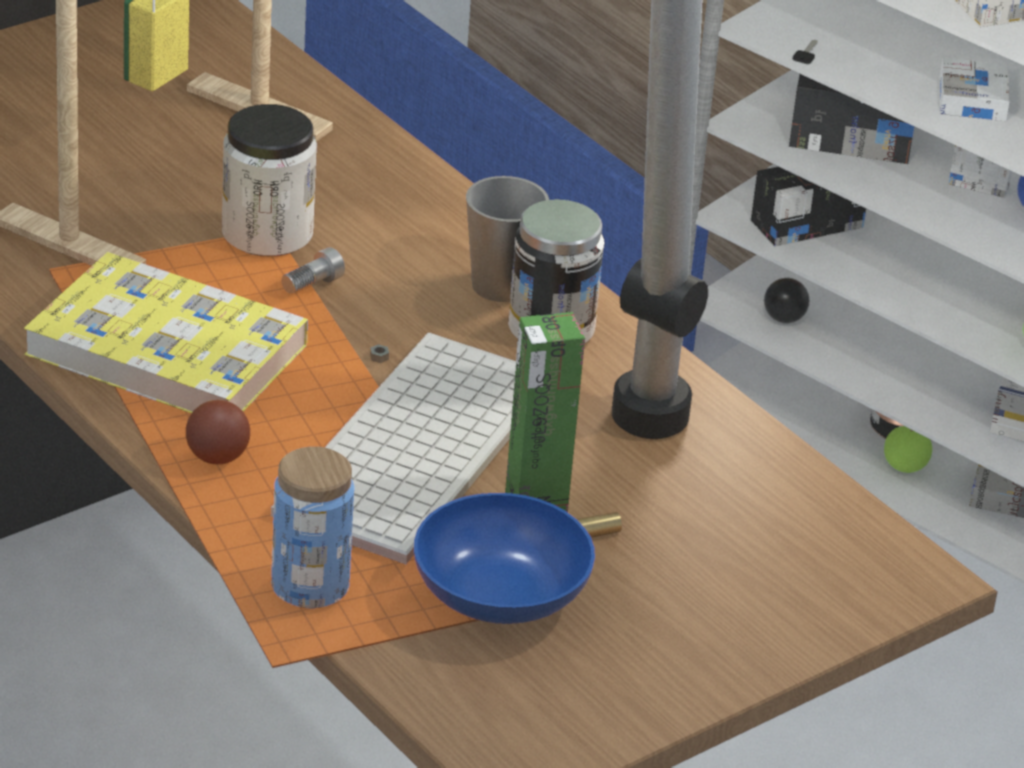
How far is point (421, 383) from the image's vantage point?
2.974 metres

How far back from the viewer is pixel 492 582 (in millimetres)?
2773

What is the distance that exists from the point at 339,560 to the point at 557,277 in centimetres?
42.4

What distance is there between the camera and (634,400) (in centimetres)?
294.9

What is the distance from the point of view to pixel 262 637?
8.864ft

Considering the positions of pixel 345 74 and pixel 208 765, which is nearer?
pixel 208 765

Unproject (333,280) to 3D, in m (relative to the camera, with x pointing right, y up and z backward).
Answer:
(-0.169, 0.098, -3.116)

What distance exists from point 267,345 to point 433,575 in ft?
1.106

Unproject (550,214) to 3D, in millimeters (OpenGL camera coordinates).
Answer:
(35, 155, -3026)

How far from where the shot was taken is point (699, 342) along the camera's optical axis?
4278 millimetres

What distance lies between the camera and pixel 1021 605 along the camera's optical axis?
3886 millimetres

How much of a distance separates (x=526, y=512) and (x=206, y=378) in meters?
0.333

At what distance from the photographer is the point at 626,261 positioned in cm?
425.7

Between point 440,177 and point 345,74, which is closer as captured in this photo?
point 440,177

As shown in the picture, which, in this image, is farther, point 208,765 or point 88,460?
point 88,460

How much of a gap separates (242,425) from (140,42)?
1.566 ft

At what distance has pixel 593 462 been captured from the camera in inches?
115.32
